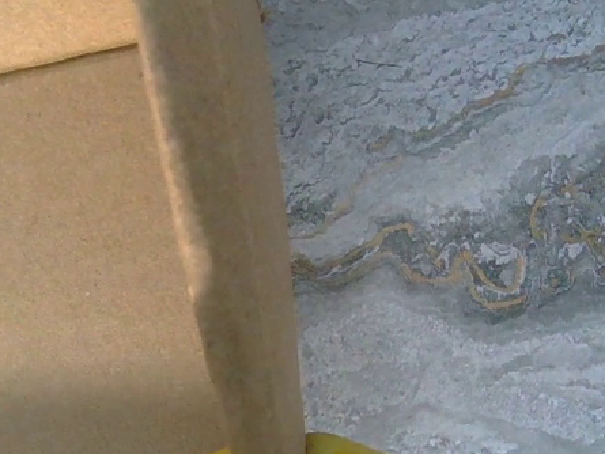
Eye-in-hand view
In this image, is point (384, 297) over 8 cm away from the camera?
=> Yep.
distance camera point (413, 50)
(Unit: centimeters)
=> Approximately 17.1 cm.
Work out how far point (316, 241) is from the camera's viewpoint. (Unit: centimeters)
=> Approximately 16.6 cm.
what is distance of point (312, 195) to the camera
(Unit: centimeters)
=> Approximately 16.8 cm.
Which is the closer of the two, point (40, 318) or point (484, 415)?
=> Point (40, 318).
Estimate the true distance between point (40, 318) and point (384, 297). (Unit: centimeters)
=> Approximately 9.7 cm.
